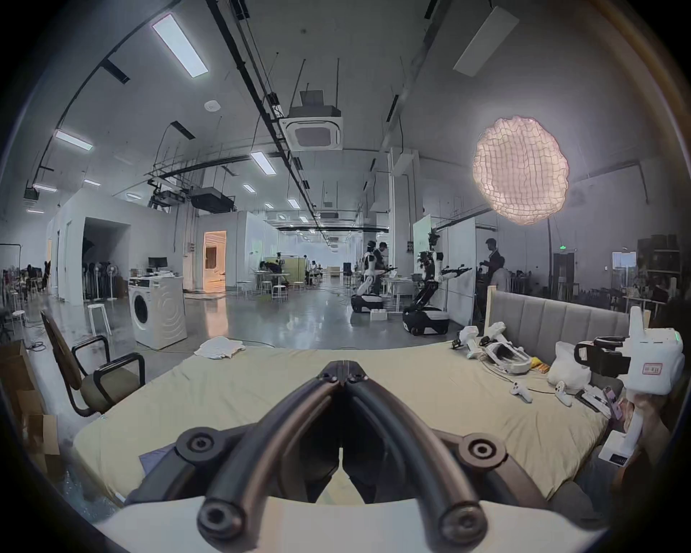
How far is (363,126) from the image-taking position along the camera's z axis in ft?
16.068

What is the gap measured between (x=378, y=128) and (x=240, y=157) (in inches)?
156.17

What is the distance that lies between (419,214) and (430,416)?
21.423 ft

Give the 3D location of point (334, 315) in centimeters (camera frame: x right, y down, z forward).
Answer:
(-22.5, 78.8, 409.9)

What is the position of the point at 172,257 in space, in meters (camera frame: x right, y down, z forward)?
(-6.172, -0.686, 5.535)

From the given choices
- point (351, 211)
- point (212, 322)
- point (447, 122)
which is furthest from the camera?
point (351, 211)

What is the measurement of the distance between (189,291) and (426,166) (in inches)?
385.59

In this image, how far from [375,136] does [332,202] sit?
11.851ft

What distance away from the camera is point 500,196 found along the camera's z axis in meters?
1.233

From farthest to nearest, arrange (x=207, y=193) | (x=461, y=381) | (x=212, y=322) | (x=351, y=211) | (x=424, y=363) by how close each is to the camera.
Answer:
(x=351, y=211) → (x=207, y=193) → (x=212, y=322) → (x=424, y=363) → (x=461, y=381)

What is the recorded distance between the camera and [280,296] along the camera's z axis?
565.4 cm

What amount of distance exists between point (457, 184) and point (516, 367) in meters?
8.283

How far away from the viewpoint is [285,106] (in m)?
3.947

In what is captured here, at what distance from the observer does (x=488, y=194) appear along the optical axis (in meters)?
1.323

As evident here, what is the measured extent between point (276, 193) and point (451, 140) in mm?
6578

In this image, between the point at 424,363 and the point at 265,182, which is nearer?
the point at 424,363

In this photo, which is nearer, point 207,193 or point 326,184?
point 207,193

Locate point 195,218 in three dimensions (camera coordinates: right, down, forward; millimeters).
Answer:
(-5668, -2213, 6165)

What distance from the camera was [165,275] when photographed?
71.67 inches

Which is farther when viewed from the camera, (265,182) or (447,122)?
(265,182)

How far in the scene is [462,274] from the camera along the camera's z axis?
3.036m

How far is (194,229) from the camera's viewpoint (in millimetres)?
6175

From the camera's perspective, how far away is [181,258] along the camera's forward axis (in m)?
5.648
